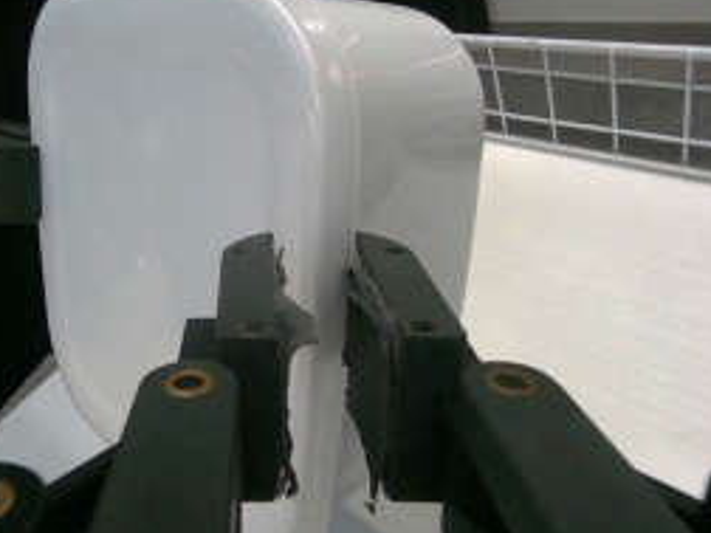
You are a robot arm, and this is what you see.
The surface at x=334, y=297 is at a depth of 11.1 cm.
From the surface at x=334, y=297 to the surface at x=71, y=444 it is 48.6 cm.
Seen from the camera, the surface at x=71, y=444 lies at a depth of 50.5 cm.
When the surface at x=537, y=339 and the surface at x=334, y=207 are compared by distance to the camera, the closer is the surface at x=334, y=207.
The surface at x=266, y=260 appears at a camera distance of 9.5 cm.
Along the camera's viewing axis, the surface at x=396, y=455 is 7.9 cm out.
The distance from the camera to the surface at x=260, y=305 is 8.1 cm.
